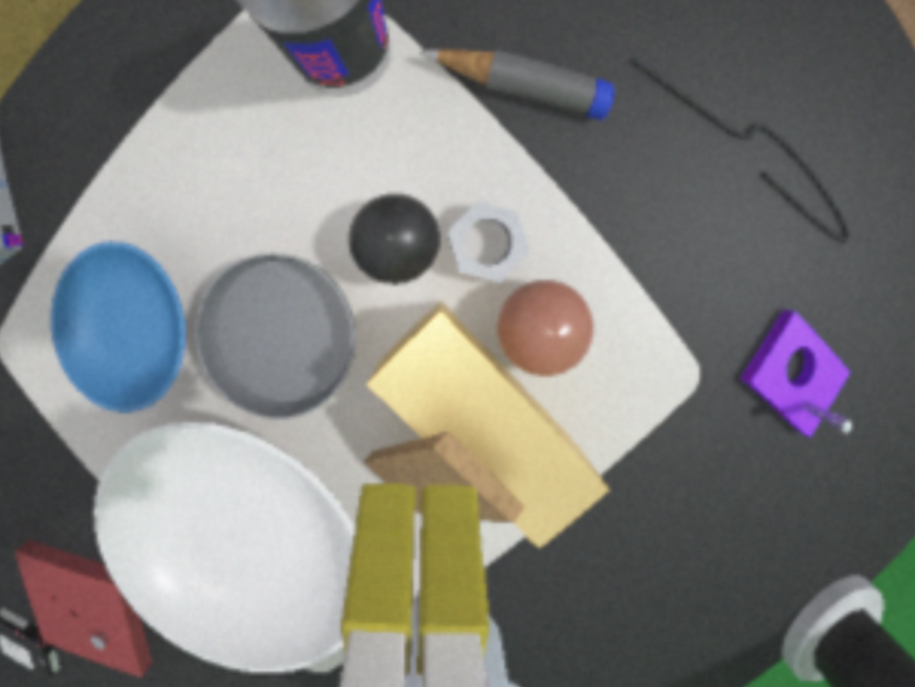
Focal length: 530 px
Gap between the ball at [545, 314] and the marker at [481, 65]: 80mm
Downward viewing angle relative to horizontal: 80°
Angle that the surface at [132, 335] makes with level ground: 0°
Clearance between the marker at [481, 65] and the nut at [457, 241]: 54mm
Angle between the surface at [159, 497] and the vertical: 59°
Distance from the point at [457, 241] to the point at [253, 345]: 111mm
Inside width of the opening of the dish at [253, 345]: 75mm
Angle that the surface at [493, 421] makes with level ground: 0°
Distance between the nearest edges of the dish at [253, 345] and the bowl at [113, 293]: 5mm
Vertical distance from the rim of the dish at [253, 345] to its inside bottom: 17mm
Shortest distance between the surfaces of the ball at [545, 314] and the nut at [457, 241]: 7mm
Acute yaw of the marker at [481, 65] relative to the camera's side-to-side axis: 14°
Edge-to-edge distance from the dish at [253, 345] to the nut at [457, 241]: 51mm
